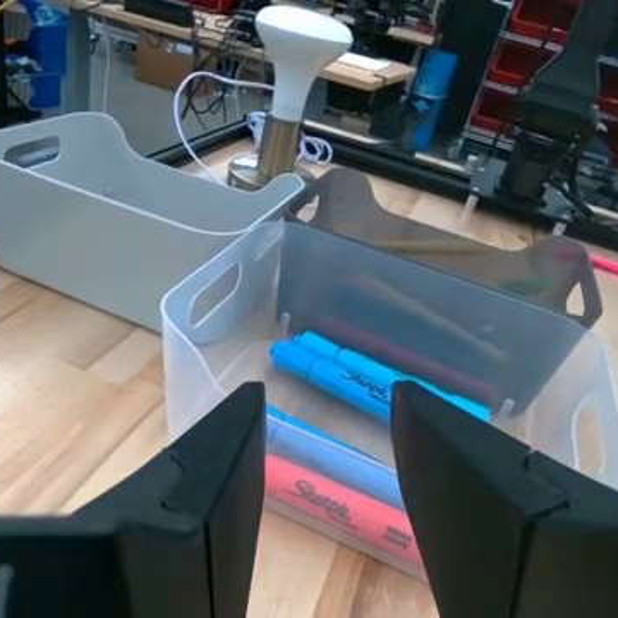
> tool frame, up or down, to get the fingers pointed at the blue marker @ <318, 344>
Down
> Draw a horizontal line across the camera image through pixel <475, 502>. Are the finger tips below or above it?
Above
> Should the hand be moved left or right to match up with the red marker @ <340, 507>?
Right
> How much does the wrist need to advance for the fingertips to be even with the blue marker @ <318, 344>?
214 millimeters
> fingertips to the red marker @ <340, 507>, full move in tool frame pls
14 millimeters right, 103 millimeters down, 98 millimeters forward
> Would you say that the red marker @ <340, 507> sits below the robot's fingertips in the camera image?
Yes
